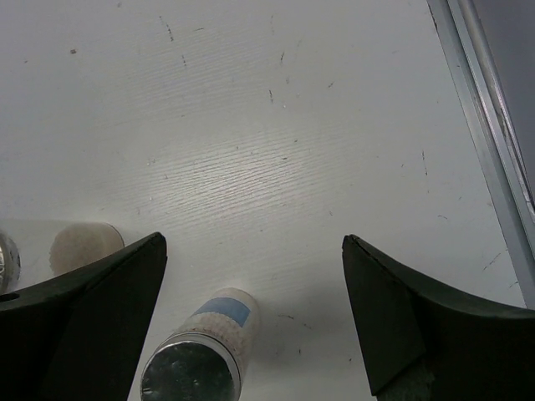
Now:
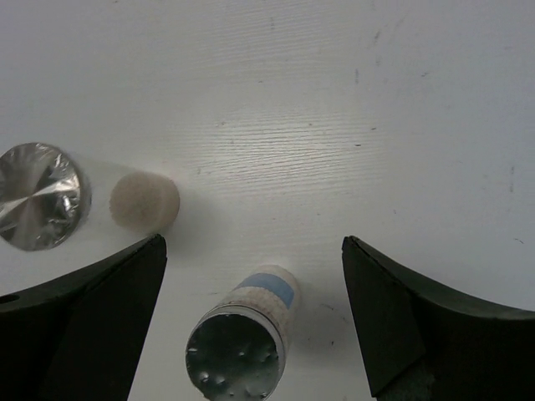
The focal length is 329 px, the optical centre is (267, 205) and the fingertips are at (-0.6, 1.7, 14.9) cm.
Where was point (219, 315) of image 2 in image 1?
[173, 345]
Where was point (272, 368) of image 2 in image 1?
[229, 389]
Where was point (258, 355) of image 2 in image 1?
[212, 379]
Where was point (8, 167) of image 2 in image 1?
out of view
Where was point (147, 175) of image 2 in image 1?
[86, 224]
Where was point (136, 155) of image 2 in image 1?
[71, 208]
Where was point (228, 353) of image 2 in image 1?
[182, 383]
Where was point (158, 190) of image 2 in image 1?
[99, 237]
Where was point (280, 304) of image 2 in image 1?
[233, 324]
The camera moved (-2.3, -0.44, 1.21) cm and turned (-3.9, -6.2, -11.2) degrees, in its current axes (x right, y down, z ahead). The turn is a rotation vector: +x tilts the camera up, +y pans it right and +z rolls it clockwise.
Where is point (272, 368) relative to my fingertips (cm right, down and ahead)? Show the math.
Match in image 1: (229, 389)
Lens distortion: small
With the camera's turn undone = (229, 389) rotated by (3.9, 6.2, 11.2) degrees = (234, 352)
Disparity in x = 234 − 272 = -38 px
Pixels from centre = 234 − 267 = -33 px
Depth = (focal length × move right − pixels from centre × move ahead) ÷ disparity = (329 × (-2.3) − (-33) × 1.21) ÷ (-38) = (-756.7 − (-39.93)) ÷ (-38) = -716.77 ÷ (-38) = 18.9 cm
Right of the camera = (x − centre x) × depth ÷ focal length = (272 − 267) × 18.9 ÷ 329 = 0.3 cm
Down from the camera = (y − centre y) × depth ÷ focal length = (368 − 205) × 18.9 ÷ 329 = 9.4 cm
Offset = (right, down, depth) − fingertips = (0.3, 9.4, 18.9) − (-0.6, 1.7, 14.9) = (0.9, 7.7, 4.0) cm
Between the fingers? no
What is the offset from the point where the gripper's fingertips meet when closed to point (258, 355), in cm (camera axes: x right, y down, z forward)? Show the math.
Match in image 1: (212, 379)
Lens distortion: small
With the camera's turn undone = (212, 379) rotated by (3.9, 6.2, 11.2) degrees = (220, 339)
Disparity in x = 220 − 258 = -38 px
Pixels from centre = 220 − 267 = -47 px
Depth = (focal length × move right − pixels from centre × move ahead) ÷ disparity = (329 × (-2.3) − (-47) × 1.21) ÷ (-38) = (-756.7 − (-56.87)) ÷ (-38) = -699.83 ÷ (-38) = 18.4 cm
Right of the camera = (x − centre x) × depth ÷ focal length = (258 − 267) × 18.4 ÷ 329 = -0.5 cm
Down from the camera = (y − centre y) × depth ÷ focal length = (355 − 205) × 18.4 ÷ 329 = 8.4 cm
Offset = (right, down, depth) − fingertips = (-0.5, 8.4, 18.4) − (-0.6, 1.7, 14.9) = (0.1, 6.7, 3.5) cm
Between the fingers? no
